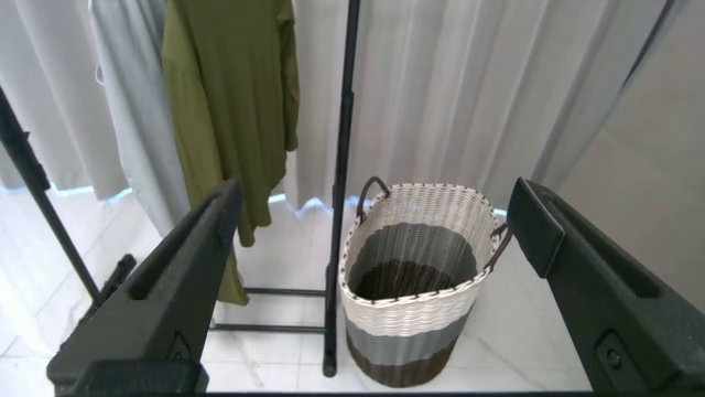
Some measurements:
Question: what is distance of the spot at (416, 54) to the camera
I need it in mm.
Answer: about 1268 millimetres

Question: Looking at this photo, what's the depth of the spot at (497, 377)? I need it in mm.
Answer: about 1070 millimetres

Question: How much distance separates the camera from the spot at (513, 322)? I need it in mm.
Answer: about 1228 millimetres

Question: Report the point-to-point distance between the spot at (416, 54) and the spot at (513, 322). I need it in mm.
Answer: about 997 millimetres

Question: Give me the range from the camera to the spot at (518, 294). I need it in mm.
Answer: about 1328 millimetres

